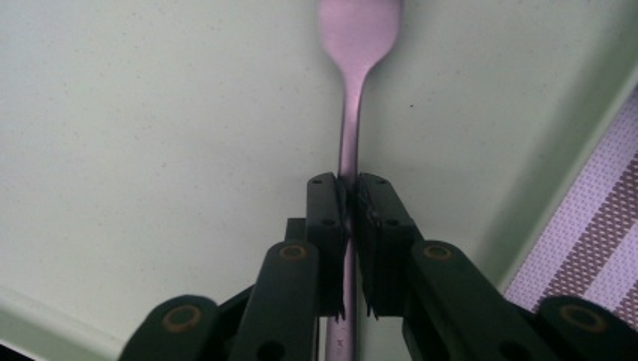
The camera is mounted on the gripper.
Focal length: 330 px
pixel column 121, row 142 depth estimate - 13 cm
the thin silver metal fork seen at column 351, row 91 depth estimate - 10 cm
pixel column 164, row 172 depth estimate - 13 cm
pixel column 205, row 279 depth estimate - 14 cm
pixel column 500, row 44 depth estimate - 10 cm
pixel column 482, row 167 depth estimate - 11 cm
